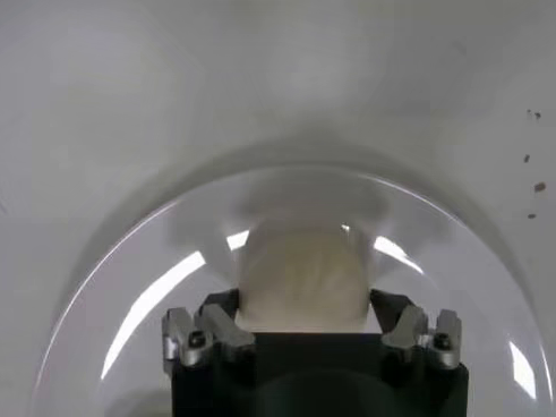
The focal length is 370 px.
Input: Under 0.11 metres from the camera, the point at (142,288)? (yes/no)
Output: no
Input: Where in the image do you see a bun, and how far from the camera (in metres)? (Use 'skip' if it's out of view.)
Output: (299,282), 0.187 metres
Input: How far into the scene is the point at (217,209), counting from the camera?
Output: ~0.227 metres
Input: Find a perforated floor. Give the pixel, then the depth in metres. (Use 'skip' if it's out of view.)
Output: skip
